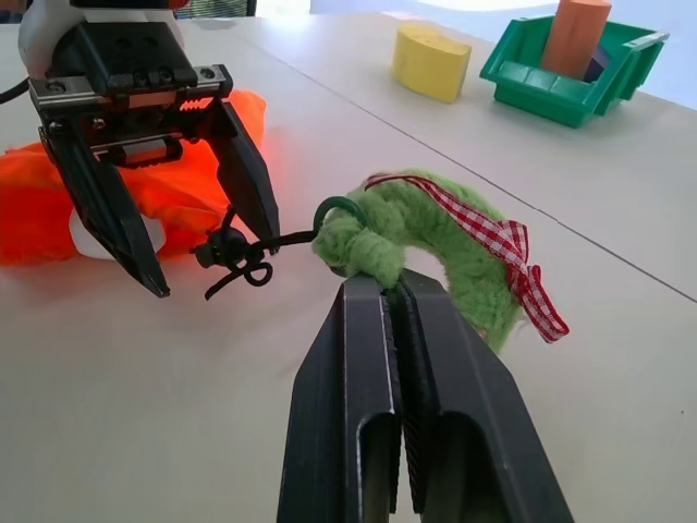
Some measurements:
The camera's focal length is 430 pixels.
Query: At what distance from the camera does the green fuzzy ball at (x=471, y=266) appear (centimetres)?
Result: That's 11.5 cm.
Query: Which lies at a shorter distance from the camera: the orange cloth at (x=38, y=207) or pixel (x=572, y=100)?
Result: I'd say the orange cloth at (x=38, y=207).
Query: Between pixel (x=469, y=108) and the little red checked ribbon at (x=513, y=256), which is at greater depth?
Result: Pixel (x=469, y=108) is further away.
Query: Please report the distance between the lens and pixel (x=185, y=366). [centimetres]
Result: Maybe 17.5 cm.
Query: How much extra depth does pixel (x=650, y=304) have over pixel (x=155, y=131) (centimetres)?
Result: By about 4.5 cm.
